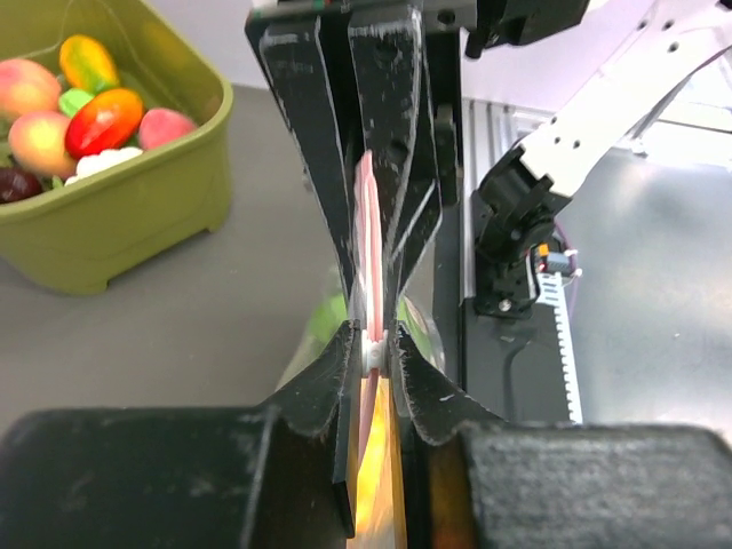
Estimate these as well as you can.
Is the surface at 196,117 farther from the camera than the pink strip at 375,297, or is it the other way around?
the surface at 196,117
The surface at 408,407 and the surface at 61,20: which one is nearer to the camera?
the surface at 408,407
Estimate how far from the lens the surface at 336,185 is. I need it in cm.
16.4 centimeters
Please report the distance between the lens and the surface at 474,493. I need it in cm.
3.1 centimeters
Given 99 centimeters, is the surface at 25,312 nearer the camera than that? Return a boolean.
true
Q: distance between the surface at 61,20 and the pink strip at 375,297, in cm?
69.0 centimeters
